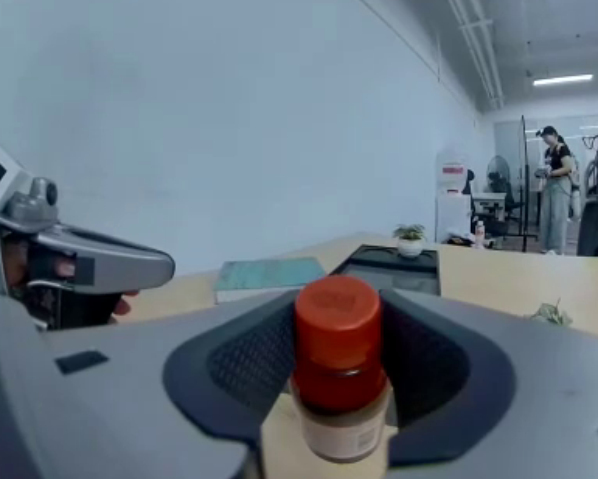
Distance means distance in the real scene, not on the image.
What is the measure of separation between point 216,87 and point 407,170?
55.84 inches

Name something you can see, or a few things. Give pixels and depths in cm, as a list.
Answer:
- red cap [339,378]: 10.0 cm

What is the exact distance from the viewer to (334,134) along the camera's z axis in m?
0.991

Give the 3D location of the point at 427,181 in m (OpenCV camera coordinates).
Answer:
(1.163, -0.486, 1.869)

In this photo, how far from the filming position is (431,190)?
1957mm

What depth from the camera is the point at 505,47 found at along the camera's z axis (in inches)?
87.87

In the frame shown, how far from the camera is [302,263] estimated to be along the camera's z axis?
66.2cm

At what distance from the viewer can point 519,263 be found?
0.542 metres

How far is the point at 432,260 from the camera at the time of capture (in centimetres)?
48.7

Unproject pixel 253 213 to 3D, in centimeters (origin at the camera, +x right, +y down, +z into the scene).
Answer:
(-15.3, -8.3, 80.1)

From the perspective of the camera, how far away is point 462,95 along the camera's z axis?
275.7 cm

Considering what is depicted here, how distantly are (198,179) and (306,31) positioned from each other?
2.599 ft

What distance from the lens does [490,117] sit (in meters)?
3.484

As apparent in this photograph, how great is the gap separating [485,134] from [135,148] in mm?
5687

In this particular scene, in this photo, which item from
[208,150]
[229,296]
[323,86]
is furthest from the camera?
[323,86]

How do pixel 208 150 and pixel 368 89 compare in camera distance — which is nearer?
pixel 208 150

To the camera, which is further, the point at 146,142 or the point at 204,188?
the point at 204,188

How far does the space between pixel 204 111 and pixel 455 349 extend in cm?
76.7
